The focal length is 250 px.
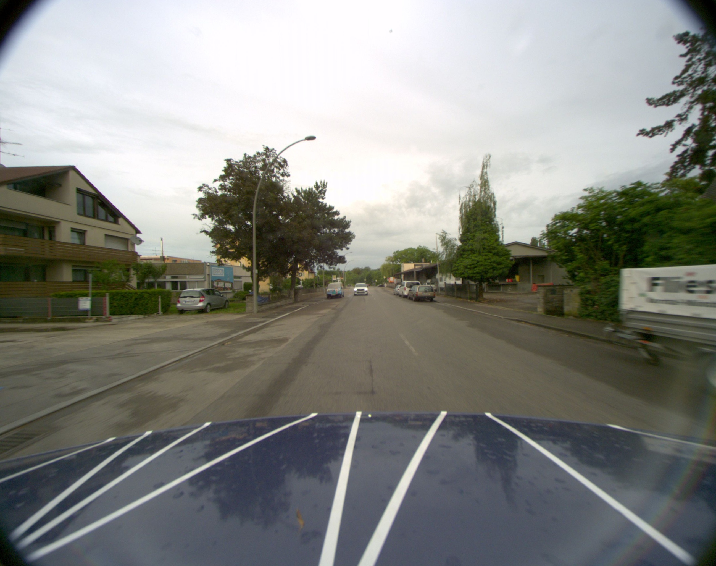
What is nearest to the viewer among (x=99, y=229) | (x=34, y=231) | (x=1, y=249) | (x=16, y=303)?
(x=16, y=303)

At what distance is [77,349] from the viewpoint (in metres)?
7.13

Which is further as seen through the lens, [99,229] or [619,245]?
[99,229]

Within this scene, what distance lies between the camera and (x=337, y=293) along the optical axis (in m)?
28.4

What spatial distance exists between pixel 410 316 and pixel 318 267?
19.3 meters

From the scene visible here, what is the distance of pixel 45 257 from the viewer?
51.6 feet

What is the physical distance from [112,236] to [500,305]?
1200 inches

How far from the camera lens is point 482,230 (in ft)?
62.6

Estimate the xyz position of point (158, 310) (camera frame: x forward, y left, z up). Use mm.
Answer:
(15011, 11981, -1463)

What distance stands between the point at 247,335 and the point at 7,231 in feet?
64.4

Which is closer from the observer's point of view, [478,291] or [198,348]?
[198,348]

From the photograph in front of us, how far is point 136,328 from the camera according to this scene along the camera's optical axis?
1065 centimetres

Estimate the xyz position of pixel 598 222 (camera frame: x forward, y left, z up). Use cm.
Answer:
(1044, -993, 261)

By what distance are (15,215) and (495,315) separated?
28.2 metres

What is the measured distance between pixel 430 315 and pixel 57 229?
25.2 metres

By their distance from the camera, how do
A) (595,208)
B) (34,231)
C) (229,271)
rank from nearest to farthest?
1. (595,208)
2. (34,231)
3. (229,271)

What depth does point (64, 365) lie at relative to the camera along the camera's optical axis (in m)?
5.70

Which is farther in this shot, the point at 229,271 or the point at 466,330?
the point at 229,271

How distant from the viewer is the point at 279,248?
18915 mm

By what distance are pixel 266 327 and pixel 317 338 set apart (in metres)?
3.84

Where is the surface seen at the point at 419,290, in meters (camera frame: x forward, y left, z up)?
(21.81, -5.21, -0.41)

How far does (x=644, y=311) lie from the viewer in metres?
4.09

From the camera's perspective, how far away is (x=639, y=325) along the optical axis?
13.7 ft
